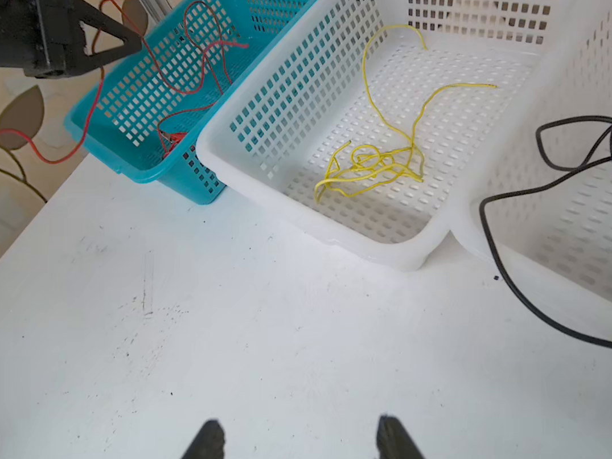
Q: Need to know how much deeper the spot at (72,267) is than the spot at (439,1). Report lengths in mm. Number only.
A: 68
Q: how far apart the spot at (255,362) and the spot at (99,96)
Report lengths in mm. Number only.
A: 422
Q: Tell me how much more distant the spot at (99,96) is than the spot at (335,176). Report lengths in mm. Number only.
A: 112
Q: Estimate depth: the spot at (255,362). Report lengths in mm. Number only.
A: 355
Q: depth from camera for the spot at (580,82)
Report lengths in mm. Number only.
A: 290
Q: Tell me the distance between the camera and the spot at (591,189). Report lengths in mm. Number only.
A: 318
